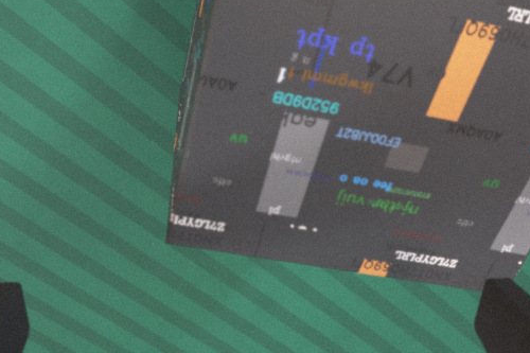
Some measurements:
Q1. is the box at (x=368, y=122) on the gripper's right side
A1. Yes

Q2. How far must I translate sideways so my jaws align with the surface at (x=437, y=264) in meters? A rough figure will do.
A2. 0.04 m right

Q3. Along the gripper's pointing direction, how far is the fingertip plane from the surface at (x=437, y=264) in meters? A rough figure will do.
A3. About 0.02 m

Q4. Up-down offset from the TCP line to the box at (x=368, y=122), per the wrist camera in meters? A rough figure will do.
A4. 0.03 m up

